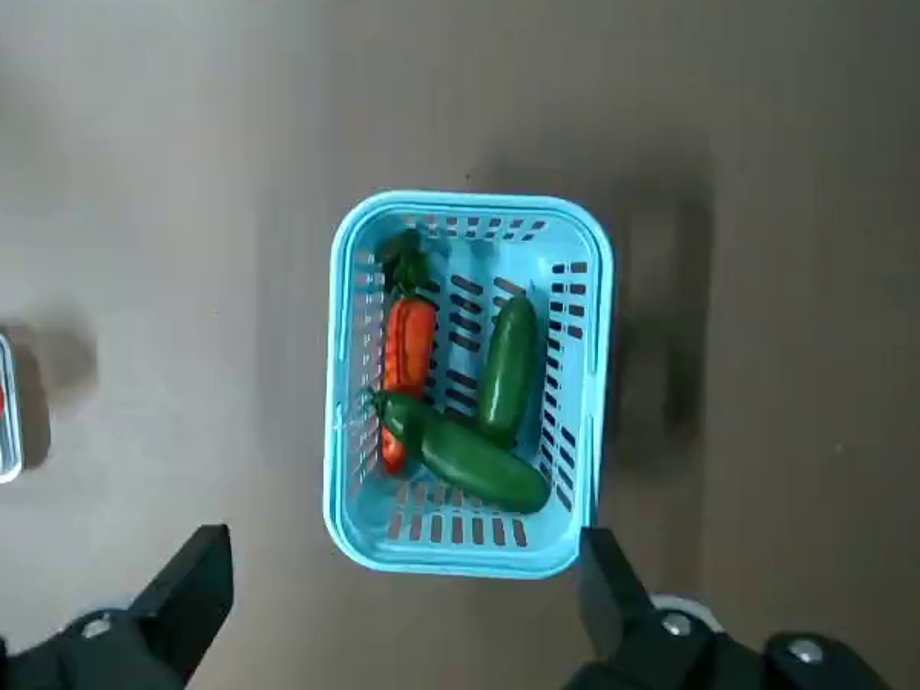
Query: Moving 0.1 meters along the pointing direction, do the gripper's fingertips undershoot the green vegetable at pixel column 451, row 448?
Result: Yes
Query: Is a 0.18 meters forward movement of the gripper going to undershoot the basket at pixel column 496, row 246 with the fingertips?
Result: Yes
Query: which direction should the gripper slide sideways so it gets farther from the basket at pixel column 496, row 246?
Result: left
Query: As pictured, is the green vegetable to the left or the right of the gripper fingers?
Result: right
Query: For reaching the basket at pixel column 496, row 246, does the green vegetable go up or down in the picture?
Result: up
